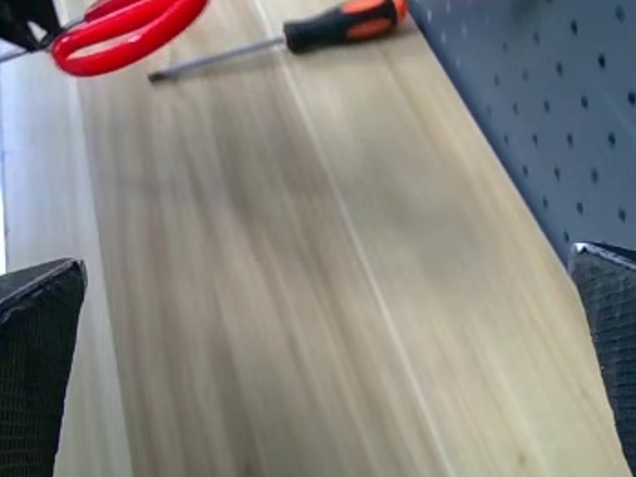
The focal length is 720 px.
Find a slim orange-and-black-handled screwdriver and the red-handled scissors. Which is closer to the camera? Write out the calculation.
Slim orange-and-black-handled screwdriver: pixel (370, 17), depth ≈ 48.0 cm
Red-handled scissors: pixel (158, 2), depth ≈ 30.7 cm
Depths: 30.7 < 48.0
Closer: red-handled scissors
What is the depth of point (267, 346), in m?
0.356
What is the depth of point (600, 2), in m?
0.297
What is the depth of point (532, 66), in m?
0.369
